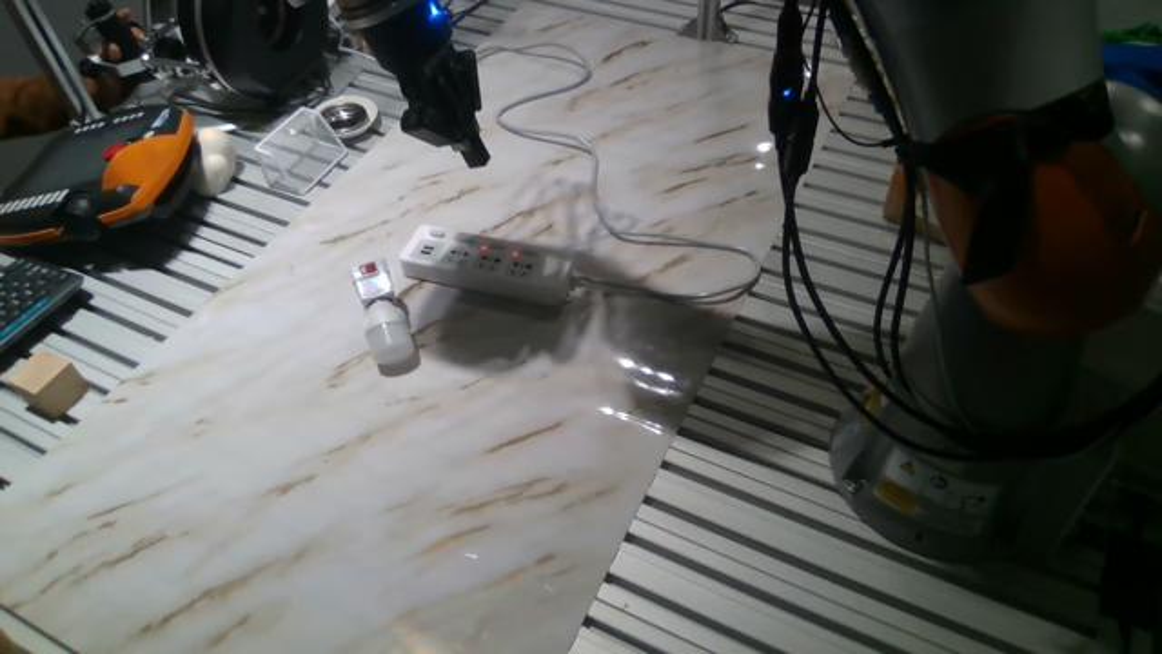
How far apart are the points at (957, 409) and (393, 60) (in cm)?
56.2
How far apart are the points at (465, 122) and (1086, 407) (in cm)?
60.6
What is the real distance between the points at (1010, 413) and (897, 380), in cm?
8.9
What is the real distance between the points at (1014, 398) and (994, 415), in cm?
1.9
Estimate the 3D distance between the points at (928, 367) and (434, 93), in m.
0.50
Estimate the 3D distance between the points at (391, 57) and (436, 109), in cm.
6.6
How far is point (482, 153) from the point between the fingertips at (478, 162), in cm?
1.0
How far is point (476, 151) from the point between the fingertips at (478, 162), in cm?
2.3
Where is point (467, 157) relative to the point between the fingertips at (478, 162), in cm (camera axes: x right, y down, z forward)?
-0.8, -0.1, -2.3
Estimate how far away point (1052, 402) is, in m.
0.65
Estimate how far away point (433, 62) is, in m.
0.78
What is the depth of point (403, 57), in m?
0.74
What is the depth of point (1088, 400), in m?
0.67
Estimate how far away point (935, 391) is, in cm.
67.4
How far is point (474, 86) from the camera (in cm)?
83.0
